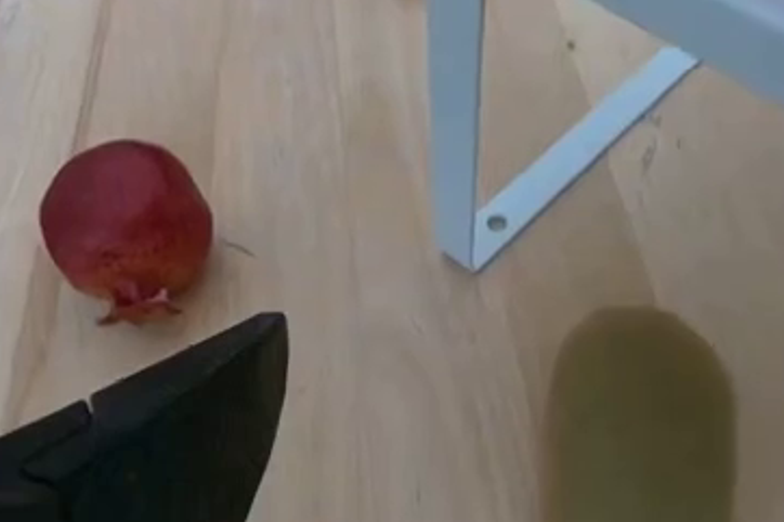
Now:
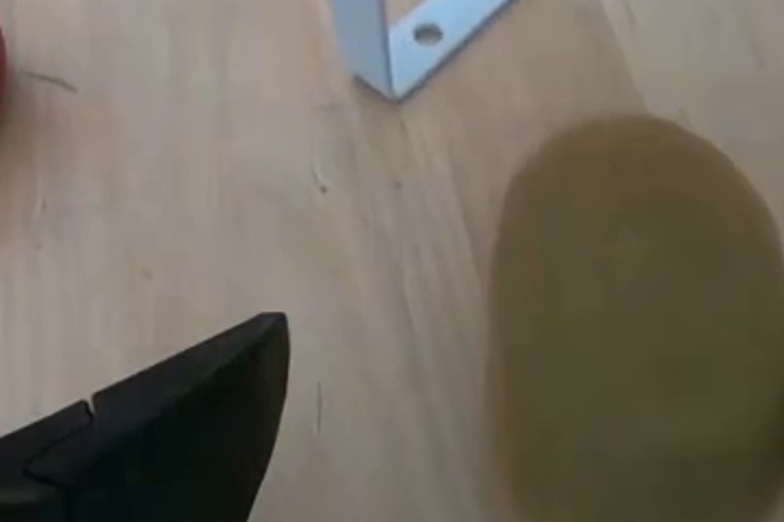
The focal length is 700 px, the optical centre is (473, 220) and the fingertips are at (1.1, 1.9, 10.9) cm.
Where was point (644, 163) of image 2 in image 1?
[641, 343]
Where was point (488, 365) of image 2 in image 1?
[534, 468]
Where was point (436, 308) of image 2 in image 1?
[499, 427]
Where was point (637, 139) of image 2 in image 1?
[645, 326]
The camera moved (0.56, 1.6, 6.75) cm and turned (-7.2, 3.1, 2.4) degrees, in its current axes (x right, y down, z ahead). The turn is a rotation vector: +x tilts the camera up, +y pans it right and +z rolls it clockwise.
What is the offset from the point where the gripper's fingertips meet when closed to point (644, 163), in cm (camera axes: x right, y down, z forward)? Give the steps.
In image 1: (641, 343)
Lens distortion: small
Corrected for the turn = (641, 343) rotated by (7.2, -3.1, -2.4) degrees = (602, 247)
Parallax in y = 247 - 163 = 84 px
Pixels from centre = 247 - 220 = 27 px
Depth = (focal length * move down - pixels from centre * move ahead) / parallax = (700 * 1.6 - 27 * 6.75) / 84 = (1120 - 182.25) / 84 = 937.75 / 84 = 11.2 cm
Right of the camera = (x - centre x) * depth / focal length = (644 - 473) * 11.2 / 700 = 2.7 cm
Down from the camera = (y - centre y) * depth / focal length = (163 - 220) * 11.2 / 700 = -0.9 cm
From the fingertips = (right, down, depth) - fingertips = (2.7, -0.9, 11.2) - (1.1, 1.9, 10.9) = (1.6, -2.8, 0.3) cm
Is that point where the fingertips would close? no
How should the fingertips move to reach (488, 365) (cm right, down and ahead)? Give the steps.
In image 1: (534, 468)
Lens distortion: small
Corrected for the turn = (534, 468) rotated by (7.2, -3.1, -2.4) degrees = (503, 370)
Parallax in x = 503 - 488 = 15 px
Pixels from centre = 503 - 473 = 30 px
Depth = (focal length * move right - pixels from centre * move ahead) / parallax = (700 * 0.56 - 30 * 6.75) / 15 = (392 - 202.5) / 15 = 189.5 / 15 = 12.6 cm
Right of the camera = (x - centre x) * depth / focal length = (488 - 473) * 12.6 / 700 = 0.3 cm
Down from the camera = (y - centre y) * depth / focal length = (365 - 220) * 12.6 / 700 = 2.6 cm
From the fingertips = (right, down, depth) - fingertips = (0.3, 2.6, 12.6) - (1.1, 1.9, 10.9) = (-0.8, 0.7, 1.7) cm
Is that point where the fingertips would close? maybe
